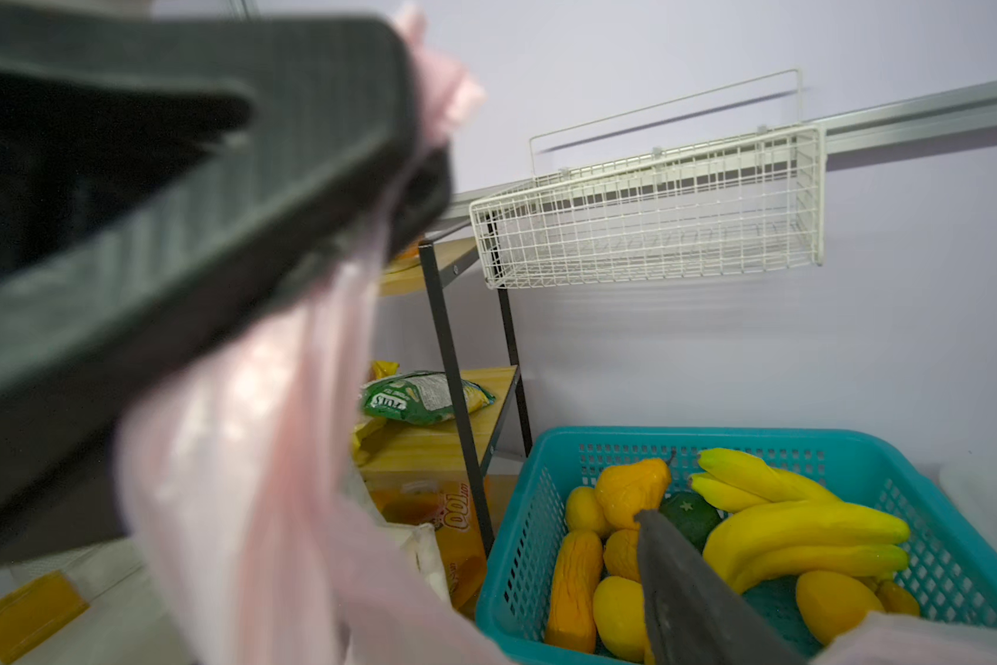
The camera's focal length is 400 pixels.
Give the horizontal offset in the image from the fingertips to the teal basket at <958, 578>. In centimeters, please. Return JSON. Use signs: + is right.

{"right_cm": 33.4}

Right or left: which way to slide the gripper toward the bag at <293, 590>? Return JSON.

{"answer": "left"}

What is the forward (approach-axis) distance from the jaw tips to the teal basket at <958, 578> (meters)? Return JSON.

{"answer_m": 0.106}

